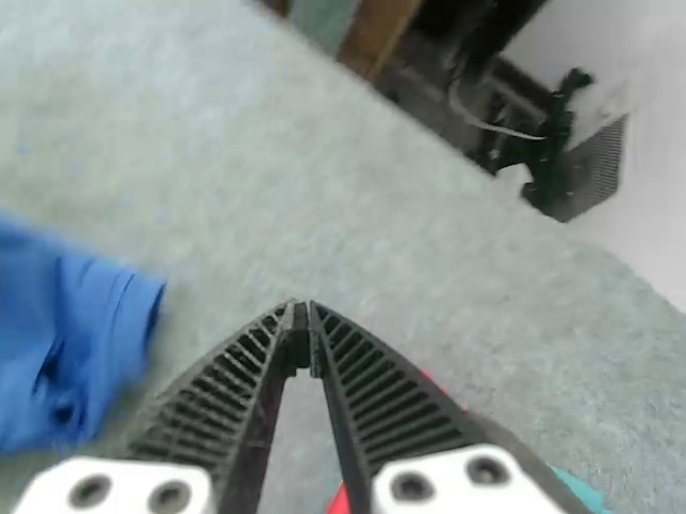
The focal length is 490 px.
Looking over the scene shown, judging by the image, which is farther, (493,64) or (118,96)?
(493,64)

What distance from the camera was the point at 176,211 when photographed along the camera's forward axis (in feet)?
1.021

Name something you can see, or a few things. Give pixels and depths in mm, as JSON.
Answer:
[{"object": "blue shirt", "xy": [64, 354], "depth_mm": 252}]

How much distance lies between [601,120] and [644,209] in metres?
0.453

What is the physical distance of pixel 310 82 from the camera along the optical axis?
396 mm

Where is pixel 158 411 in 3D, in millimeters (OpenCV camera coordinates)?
(-33, 29, 89)

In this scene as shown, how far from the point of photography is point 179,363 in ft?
0.905

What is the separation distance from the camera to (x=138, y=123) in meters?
0.327

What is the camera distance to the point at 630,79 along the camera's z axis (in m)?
1.268

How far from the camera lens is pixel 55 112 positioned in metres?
0.309

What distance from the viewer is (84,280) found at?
26.0cm

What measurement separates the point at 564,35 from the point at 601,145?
16.56 inches

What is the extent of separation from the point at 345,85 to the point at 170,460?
14.71 inches

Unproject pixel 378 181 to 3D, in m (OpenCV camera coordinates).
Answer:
(0.033, -0.055, 0.381)

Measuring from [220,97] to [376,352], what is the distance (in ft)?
0.982

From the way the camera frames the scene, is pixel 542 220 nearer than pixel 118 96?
No

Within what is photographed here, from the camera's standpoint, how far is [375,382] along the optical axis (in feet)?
0.327

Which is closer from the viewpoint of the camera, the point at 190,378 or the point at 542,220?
the point at 190,378
